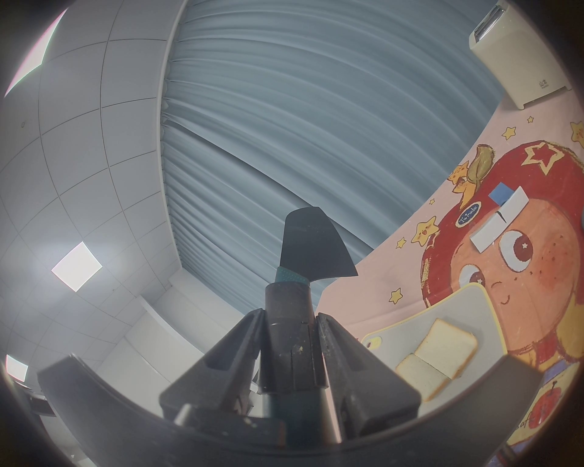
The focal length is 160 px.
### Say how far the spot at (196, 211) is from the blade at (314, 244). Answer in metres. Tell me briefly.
roughly 1.88 m

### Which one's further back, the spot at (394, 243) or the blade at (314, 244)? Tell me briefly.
The spot at (394, 243), by depth.

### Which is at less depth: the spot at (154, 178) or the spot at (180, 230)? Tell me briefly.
The spot at (154, 178), I think.

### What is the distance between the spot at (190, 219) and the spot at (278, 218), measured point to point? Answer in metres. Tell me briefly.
It's about 1.33 m.

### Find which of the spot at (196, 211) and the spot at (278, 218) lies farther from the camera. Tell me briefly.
That would be the spot at (196, 211).

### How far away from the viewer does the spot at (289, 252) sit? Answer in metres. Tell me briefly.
The depth is 0.12 m.

